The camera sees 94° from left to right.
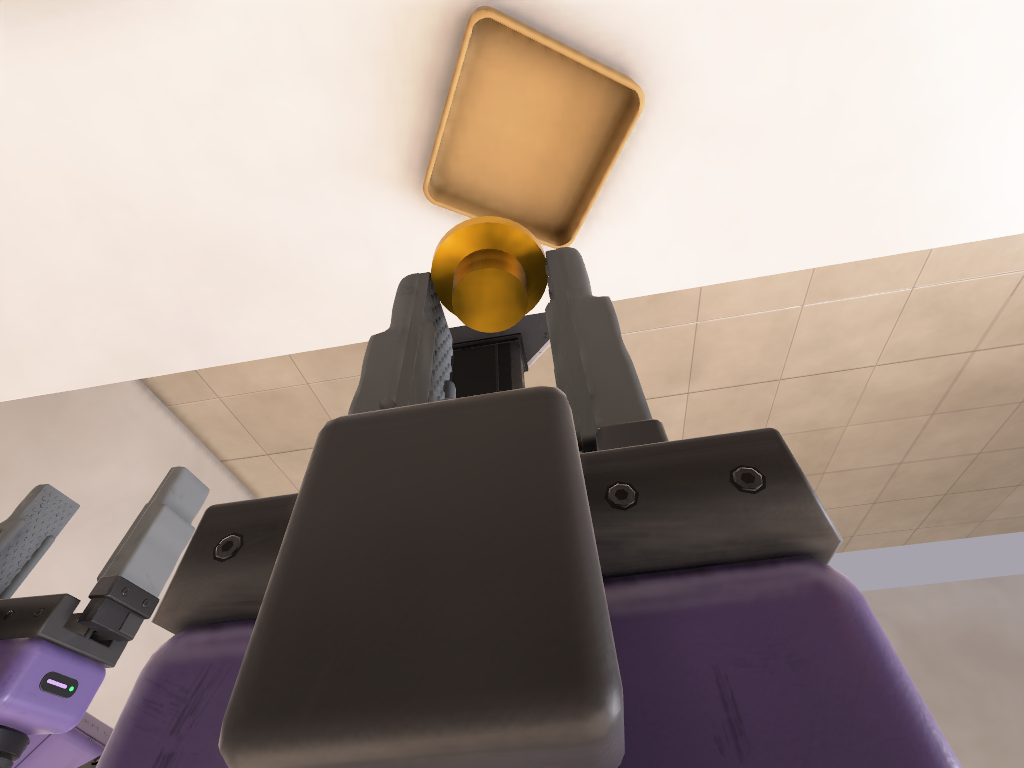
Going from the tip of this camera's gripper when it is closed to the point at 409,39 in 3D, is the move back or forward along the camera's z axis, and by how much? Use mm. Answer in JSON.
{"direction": "forward", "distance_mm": 95}

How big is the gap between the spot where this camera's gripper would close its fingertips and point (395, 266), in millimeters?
209

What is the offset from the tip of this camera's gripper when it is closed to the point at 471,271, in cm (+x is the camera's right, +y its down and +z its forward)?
(-0.6, -0.3, -2.5)

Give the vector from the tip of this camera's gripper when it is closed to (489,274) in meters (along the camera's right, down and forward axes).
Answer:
(-0.001, -0.002, -0.025)

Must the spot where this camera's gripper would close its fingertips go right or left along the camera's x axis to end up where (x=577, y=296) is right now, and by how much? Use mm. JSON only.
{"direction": "right", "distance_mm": 22}

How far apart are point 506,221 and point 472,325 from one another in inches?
1.24

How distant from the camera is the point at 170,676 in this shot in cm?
6.0

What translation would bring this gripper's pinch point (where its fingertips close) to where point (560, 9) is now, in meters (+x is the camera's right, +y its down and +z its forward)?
(0.030, -0.165, 0.089)

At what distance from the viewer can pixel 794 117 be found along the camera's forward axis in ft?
0.932

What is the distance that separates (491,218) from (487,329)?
32mm

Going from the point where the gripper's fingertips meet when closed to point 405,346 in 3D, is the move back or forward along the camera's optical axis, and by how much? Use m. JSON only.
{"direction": "back", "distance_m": 0.035}

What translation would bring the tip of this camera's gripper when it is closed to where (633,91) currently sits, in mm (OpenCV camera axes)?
(72, -133, 106)

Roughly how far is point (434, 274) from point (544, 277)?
0.111ft

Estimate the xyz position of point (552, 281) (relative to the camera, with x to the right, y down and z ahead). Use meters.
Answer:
(0.011, -0.028, 0.131)

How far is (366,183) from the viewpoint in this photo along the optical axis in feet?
0.985

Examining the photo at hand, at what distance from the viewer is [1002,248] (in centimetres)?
138.8

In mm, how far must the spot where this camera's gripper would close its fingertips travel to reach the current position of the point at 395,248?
203

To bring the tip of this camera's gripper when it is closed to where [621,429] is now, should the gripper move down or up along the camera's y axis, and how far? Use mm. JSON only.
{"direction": "down", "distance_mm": 37}

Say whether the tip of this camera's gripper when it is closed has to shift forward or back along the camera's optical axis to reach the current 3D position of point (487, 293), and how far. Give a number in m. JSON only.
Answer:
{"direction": "back", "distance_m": 0.021}

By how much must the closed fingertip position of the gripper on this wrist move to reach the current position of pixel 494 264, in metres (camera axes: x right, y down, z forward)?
(0.001, -0.005, -0.025)
